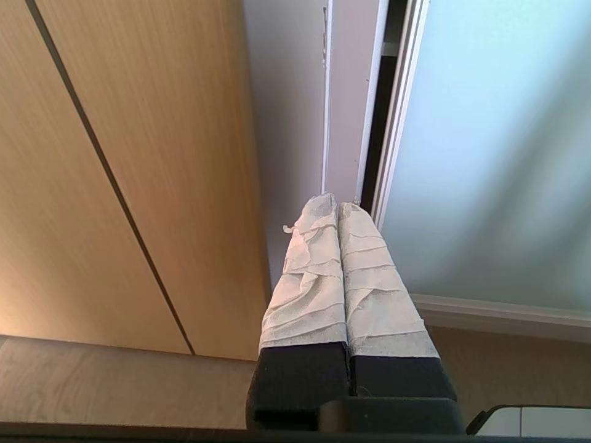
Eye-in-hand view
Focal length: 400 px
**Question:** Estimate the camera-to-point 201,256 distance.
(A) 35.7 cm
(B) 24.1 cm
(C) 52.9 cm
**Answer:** C

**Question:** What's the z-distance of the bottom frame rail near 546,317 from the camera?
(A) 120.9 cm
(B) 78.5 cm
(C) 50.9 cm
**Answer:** B

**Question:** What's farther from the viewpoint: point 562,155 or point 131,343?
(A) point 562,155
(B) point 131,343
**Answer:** B

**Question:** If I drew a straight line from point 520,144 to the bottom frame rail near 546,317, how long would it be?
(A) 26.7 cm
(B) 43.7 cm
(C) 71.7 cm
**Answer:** B

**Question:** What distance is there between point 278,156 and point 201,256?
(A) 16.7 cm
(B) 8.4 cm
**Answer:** A

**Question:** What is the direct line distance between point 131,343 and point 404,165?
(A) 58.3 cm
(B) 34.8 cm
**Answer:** A

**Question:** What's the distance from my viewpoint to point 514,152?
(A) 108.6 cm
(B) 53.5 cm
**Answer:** B

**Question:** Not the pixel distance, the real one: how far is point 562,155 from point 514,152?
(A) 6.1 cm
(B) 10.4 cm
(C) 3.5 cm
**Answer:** A

